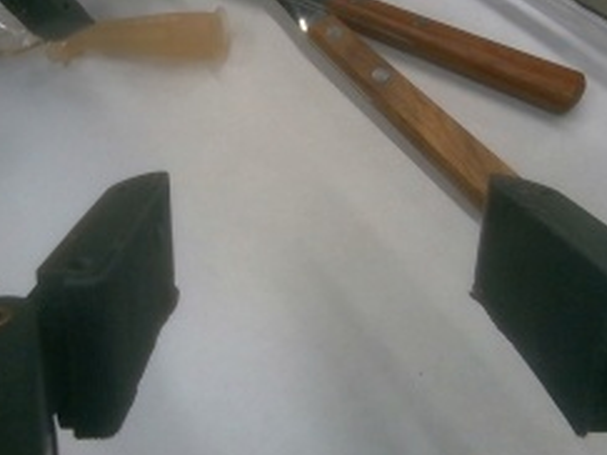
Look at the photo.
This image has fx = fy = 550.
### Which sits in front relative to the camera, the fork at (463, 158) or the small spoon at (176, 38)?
the fork

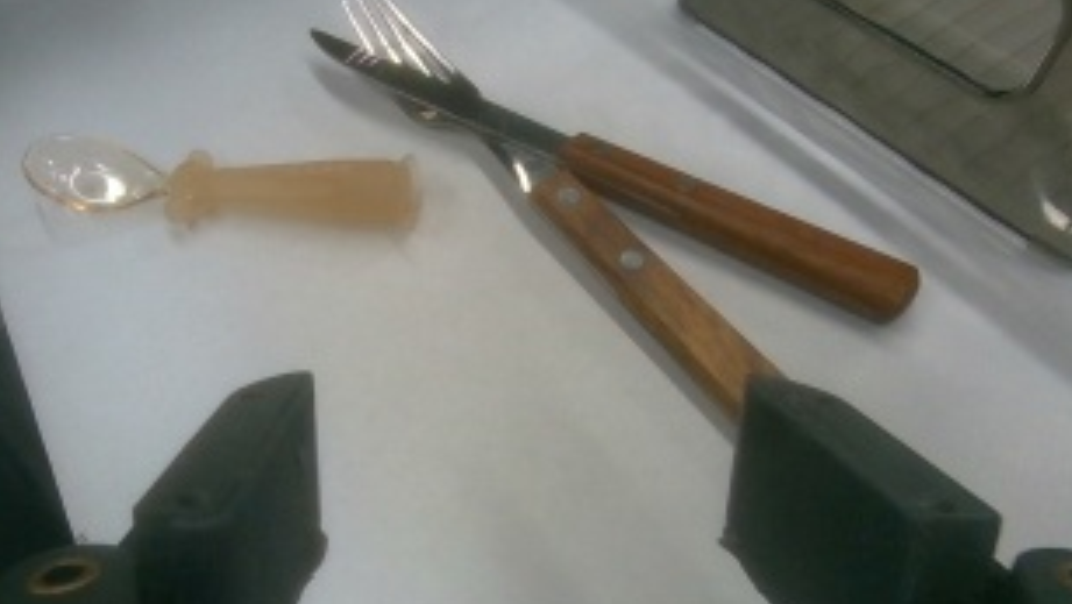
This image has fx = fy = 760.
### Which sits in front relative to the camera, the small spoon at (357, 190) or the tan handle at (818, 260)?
the tan handle

